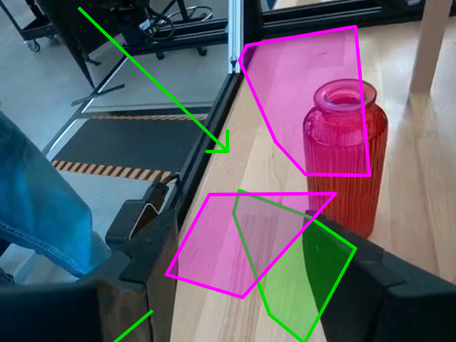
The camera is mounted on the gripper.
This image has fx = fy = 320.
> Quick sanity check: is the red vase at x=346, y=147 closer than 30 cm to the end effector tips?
yes
